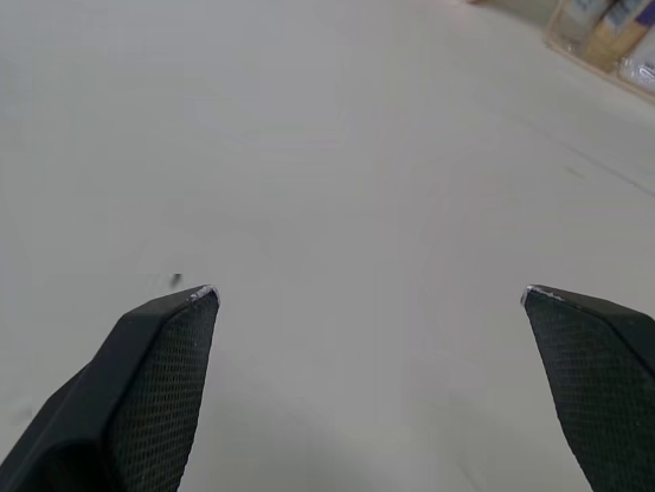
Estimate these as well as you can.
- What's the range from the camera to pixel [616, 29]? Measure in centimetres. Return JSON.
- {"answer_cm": 35.5}
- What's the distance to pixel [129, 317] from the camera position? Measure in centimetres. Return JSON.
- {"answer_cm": 7.6}
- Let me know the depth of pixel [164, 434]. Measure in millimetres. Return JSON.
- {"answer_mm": 71}
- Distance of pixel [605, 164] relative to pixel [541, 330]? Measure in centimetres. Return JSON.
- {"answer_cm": 24.3}
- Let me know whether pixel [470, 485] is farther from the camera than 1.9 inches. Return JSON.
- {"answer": true}
